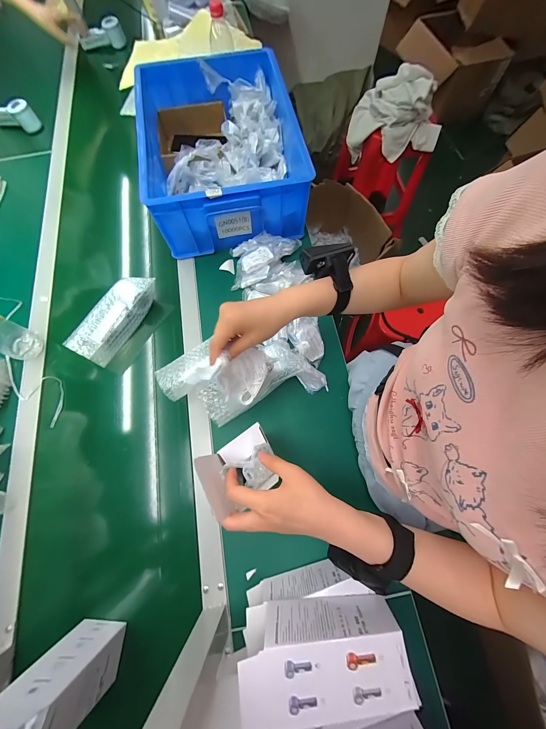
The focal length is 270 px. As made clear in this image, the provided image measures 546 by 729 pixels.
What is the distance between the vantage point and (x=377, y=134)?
1.089 m

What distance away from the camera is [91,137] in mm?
1084

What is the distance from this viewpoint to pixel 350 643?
0.307 meters

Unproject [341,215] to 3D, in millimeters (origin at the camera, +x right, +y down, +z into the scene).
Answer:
(351, -757, 1362)

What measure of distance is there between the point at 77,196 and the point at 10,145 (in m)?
0.362

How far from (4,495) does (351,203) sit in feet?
5.167

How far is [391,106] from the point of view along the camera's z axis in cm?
101.3

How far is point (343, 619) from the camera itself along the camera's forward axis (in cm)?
33.5

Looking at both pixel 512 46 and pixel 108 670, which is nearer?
pixel 108 670

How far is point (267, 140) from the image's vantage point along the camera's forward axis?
665 mm

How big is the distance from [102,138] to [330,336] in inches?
52.18

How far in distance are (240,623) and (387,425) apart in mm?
402

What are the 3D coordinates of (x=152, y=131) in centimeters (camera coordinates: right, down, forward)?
(-29.2, -56.5, 64.8)

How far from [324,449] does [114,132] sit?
1491mm

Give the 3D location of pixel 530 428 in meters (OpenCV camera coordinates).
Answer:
(0.160, 0.040, 0.166)

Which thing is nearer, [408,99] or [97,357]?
[97,357]

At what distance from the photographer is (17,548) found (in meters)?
0.477

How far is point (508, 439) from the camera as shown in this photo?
181 mm

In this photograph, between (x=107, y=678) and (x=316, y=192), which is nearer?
(x=107, y=678)

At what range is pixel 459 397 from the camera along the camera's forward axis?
217 mm

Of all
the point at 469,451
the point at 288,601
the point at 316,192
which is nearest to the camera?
the point at 469,451

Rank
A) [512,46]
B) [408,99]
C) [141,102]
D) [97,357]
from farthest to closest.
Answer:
[512,46]
[408,99]
[141,102]
[97,357]

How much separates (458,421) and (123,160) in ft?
5.319
